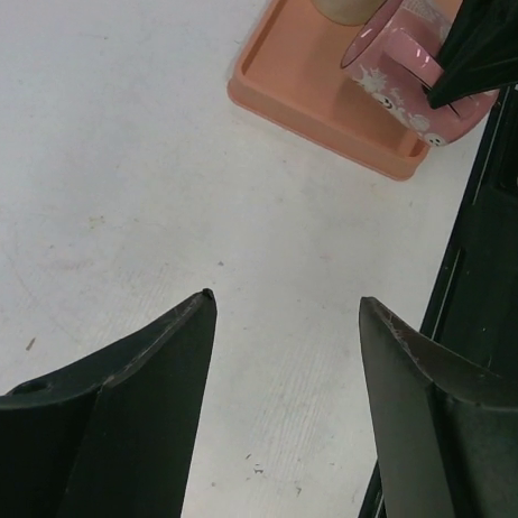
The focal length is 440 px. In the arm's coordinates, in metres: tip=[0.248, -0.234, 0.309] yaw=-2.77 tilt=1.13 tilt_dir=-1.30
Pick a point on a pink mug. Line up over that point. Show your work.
Pink mug: at (387, 58)
Going straight down, the gripper lands at: (235, 340)
Error right in the picture ≈ 0.098 m
Error up in the picture ≈ 0.211 m
Picture right, in the arm's axes = (cos(yaw), sin(yaw)) = (cos(-2.77), sin(-2.77)) = (-0.932, -0.363)
Picture up, in the arm's axes = (-sin(yaw), cos(yaw)) = (0.363, -0.932)
Move = error right * picture right + error up * picture up = 0.098 * (-0.932, -0.363) + 0.211 * (0.363, -0.932) = (-0.015, -0.232) m
Goal = tip + move = (0.248, -0.234) + (-0.015, -0.232) = (0.233, -0.466) m
Length of the move = sqrt((-0.015)^2 + (-0.232)^2) = 0.232 m
Lined up before the move (within 0.02 m)? 0.232 >= 0.02, so no
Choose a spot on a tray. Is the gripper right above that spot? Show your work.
Tray: at (287, 80)
Going straight down, the gripper lands at: (235, 340)
Error right in the picture ≈ 0.042 m
Error up in the picture ≈ 0.280 m
Picture right, in the arm's axes = (cos(yaw), sin(yaw)) = (cos(-2.77), sin(-2.77)) = (-0.932, -0.363)
Picture up, in the arm's axes = (-sin(yaw), cos(yaw)) = (0.363, -0.932)
Move = error right * picture right + error up * picture up = 0.042 * (-0.932, -0.363) + 0.280 * (0.363, -0.932) = (0.062, -0.276) m
Goal = tip + move = (0.248, -0.234) + (0.062, -0.276) = (0.310, -0.510) m
Length of the move = sqrt(0.062^2 + (-0.276)^2) = 0.283 m
Lined up (within 0.02 m)? 0.283 >= 0.02, so no
